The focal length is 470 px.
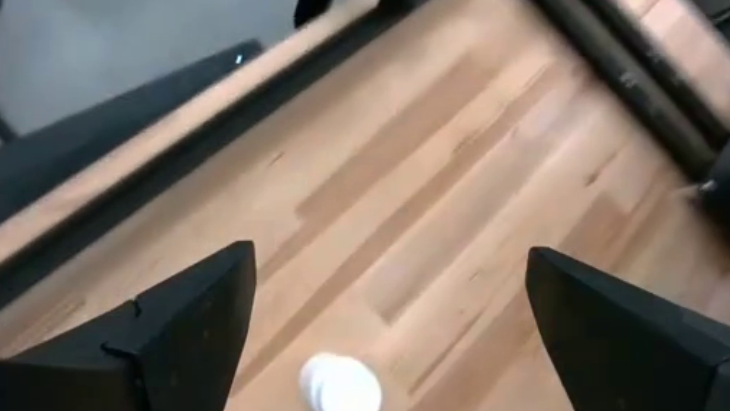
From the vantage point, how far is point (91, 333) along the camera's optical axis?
0.065 meters

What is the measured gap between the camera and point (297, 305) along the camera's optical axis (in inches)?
13.59

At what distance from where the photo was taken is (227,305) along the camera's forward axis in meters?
0.087

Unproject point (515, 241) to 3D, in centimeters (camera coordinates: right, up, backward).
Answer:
(13.1, -3.1, -41.1)

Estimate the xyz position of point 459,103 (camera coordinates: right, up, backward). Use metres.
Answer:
(0.087, 0.094, -0.428)

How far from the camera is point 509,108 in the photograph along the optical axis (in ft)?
1.453

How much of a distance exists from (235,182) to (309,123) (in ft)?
0.254

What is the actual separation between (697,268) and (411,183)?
30.6cm

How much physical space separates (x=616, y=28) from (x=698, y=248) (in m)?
0.241

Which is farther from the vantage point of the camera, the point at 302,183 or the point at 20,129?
the point at 20,129

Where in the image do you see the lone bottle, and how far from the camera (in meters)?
(341, 391), 0.270 meters

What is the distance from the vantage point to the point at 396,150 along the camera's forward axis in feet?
1.305

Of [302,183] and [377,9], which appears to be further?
[377,9]

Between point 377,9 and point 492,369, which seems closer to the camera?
point 492,369

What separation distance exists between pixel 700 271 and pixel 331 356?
0.377 meters

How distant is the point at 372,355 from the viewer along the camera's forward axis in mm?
353

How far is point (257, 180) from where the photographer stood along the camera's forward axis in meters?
0.357

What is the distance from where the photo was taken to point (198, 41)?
4.161 ft
